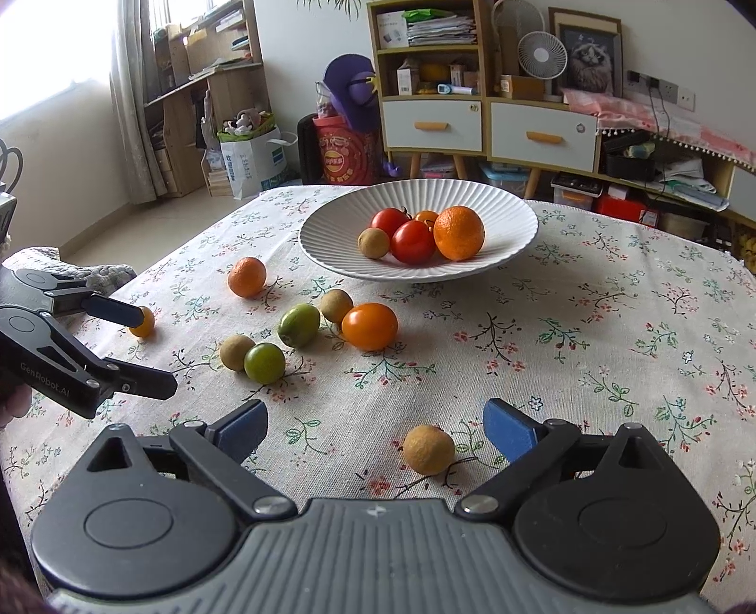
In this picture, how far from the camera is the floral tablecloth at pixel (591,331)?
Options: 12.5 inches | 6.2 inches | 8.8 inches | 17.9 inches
8.8 inches
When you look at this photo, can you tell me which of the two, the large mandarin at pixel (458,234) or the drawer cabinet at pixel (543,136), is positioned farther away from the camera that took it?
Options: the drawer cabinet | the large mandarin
the drawer cabinet
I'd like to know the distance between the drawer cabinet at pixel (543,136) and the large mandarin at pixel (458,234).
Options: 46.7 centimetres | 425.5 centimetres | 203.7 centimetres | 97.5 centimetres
97.5 centimetres
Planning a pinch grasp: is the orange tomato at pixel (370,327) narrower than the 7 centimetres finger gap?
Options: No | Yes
Yes
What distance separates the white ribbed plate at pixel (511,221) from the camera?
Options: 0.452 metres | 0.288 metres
0.288 metres
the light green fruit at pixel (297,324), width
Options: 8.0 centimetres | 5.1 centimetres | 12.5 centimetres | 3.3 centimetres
3.3 centimetres
